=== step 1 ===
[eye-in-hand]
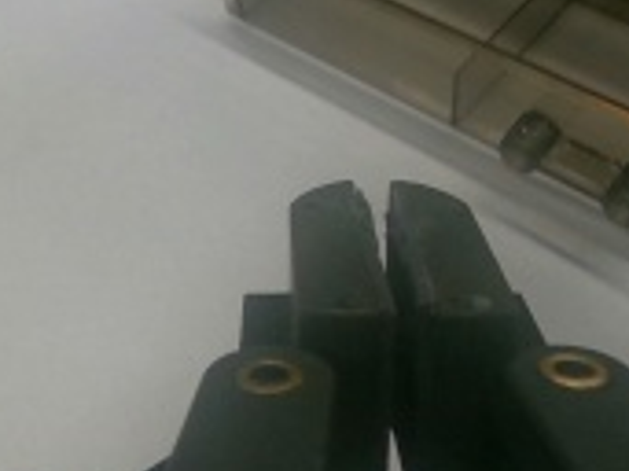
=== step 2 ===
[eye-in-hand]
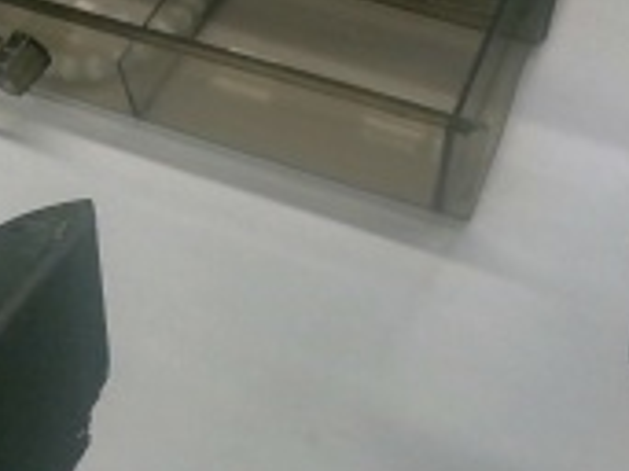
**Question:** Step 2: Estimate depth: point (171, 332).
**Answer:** 0.157 metres

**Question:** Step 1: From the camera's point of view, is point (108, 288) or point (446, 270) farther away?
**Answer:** point (108, 288)

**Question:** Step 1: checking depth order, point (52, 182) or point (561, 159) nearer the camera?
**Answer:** point (561, 159)

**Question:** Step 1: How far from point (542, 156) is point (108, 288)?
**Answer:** 0.103 metres

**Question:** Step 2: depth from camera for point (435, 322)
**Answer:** 0.158 metres

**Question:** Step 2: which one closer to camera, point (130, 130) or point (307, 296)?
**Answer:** point (307, 296)

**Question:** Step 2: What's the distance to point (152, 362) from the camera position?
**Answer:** 0.154 metres

